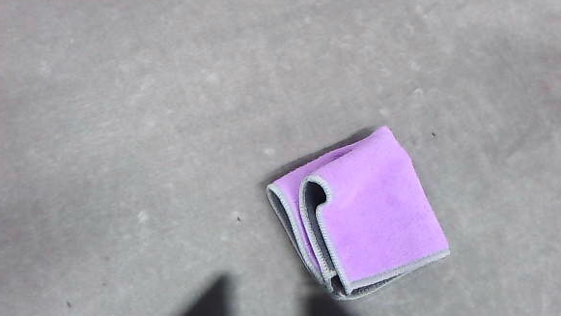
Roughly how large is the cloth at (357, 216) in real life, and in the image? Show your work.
Real size ≈ 12.4 cm
Endpoints: (327, 152), (388, 281)
Size in pixels = √((388 - 327)² + (281 - 152)²) = 143 px
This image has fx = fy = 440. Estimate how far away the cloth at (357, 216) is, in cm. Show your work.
Depth = focal length · real size / size in pixels = 440 · 12.4 / 143 = 38.2 cm
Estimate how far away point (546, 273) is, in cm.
42.9
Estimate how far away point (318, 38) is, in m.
0.450
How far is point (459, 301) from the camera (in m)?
0.403
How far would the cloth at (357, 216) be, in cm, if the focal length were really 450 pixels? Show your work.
Depth = focal length · real size / size in pixels = 450 · 12.4 / 143 = 39.0 cm
